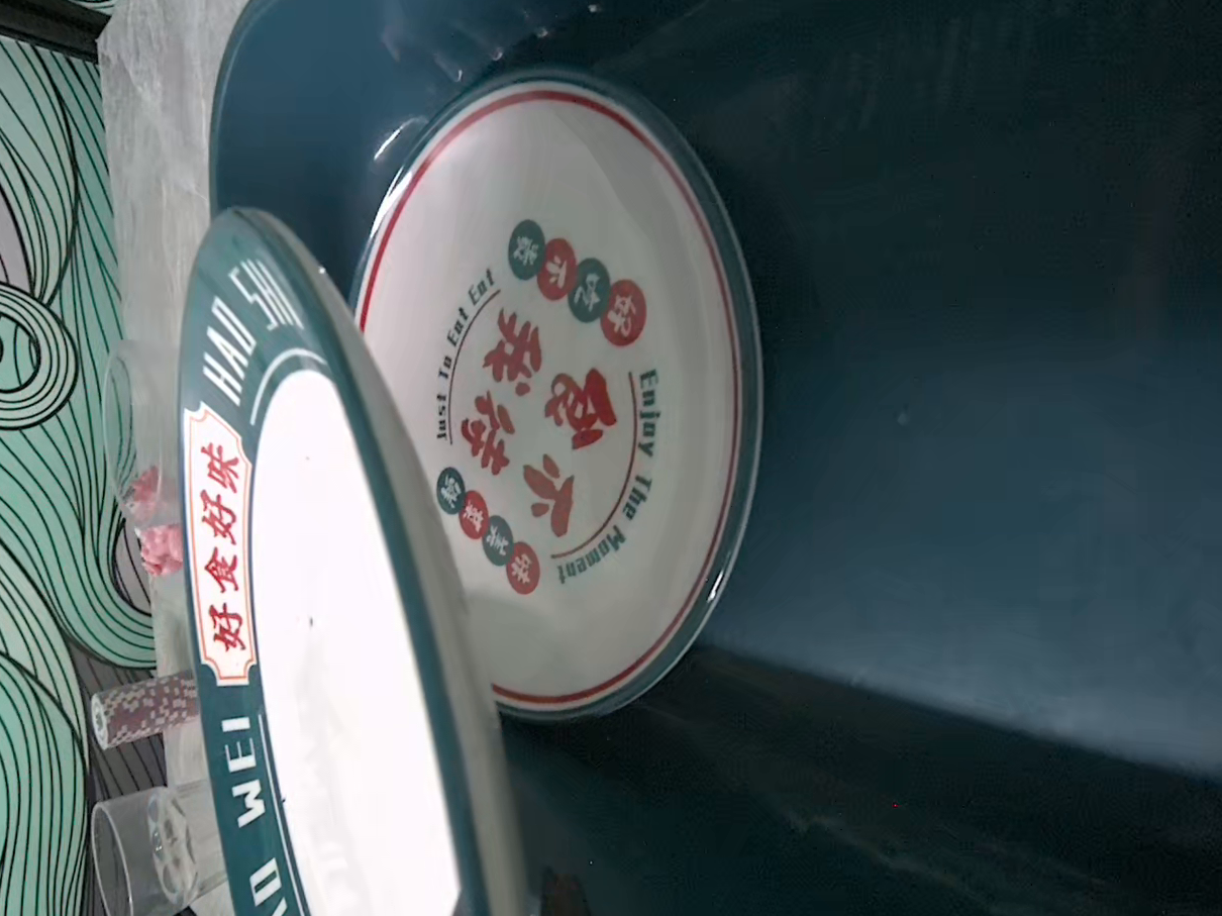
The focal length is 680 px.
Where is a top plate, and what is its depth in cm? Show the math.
Pixel: (553, 292)
Edges: (476, 92), (682, 651)
Apparent size = √((682 - 476)² + (651 - 92)²) = 596 px
Physical size ≈ 18.2 cm
Depth = focal length · physical size / apparent size = 680 · 18.2 / 596 = 20.8 cm
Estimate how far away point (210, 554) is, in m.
0.198
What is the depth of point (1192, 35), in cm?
12.5
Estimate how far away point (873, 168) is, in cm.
16.5
